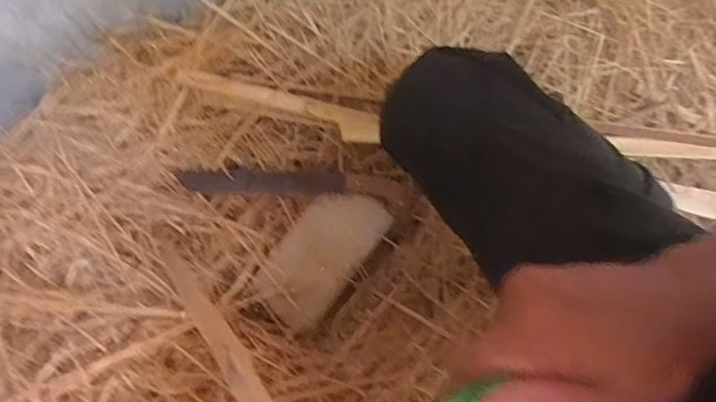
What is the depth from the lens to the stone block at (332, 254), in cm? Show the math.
Edge pixels: (369, 196), (280, 318)
Real size across the view ≈ 20.7 cm
Size in the image = √((369 - 280)² + (318 - 196)²) = 151 px
Focal length ≈ 520 px
Distance from the camera = focal length × real size / size in the image = 520 × 20.7 / 151 = 71.3 cm
